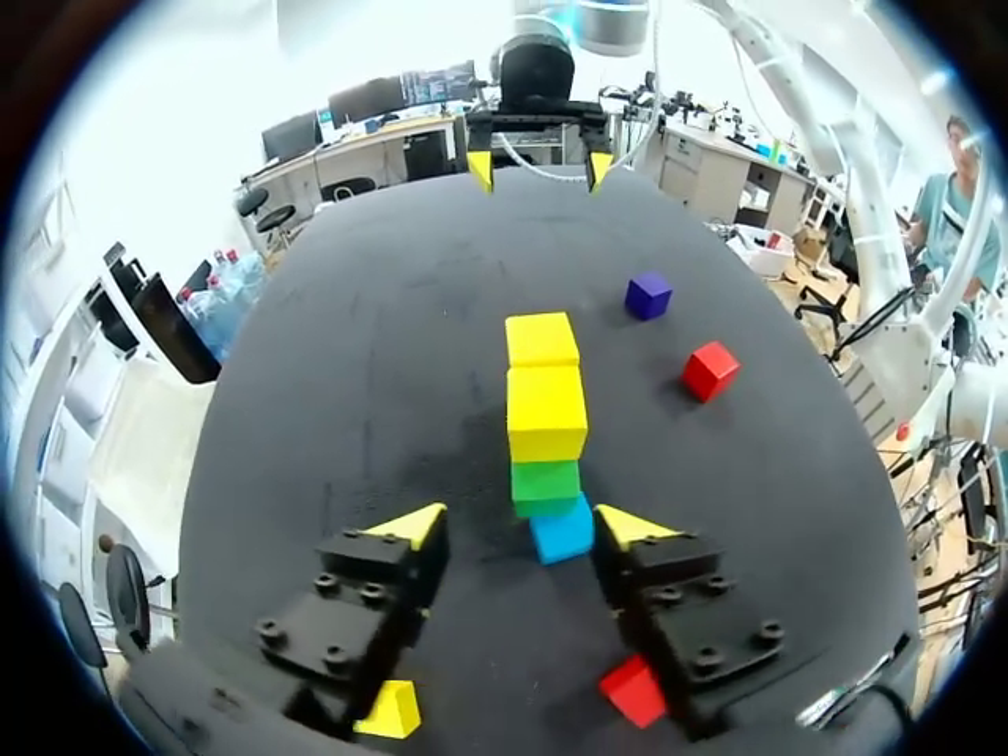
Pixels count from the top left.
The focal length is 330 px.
(1) If a torch held at the camera lights two identical objects, which ends up lit more strongly, the yellow cube at column 547, row 416 or the red cube at column 712, row 369?
Solution: The yellow cube
(2) Suppose you list the objects from nearest to farthest relative to the camera. Is the yellow cube at column 547, row 416 listed later than the red cube at column 712, row 369?
Solution: No
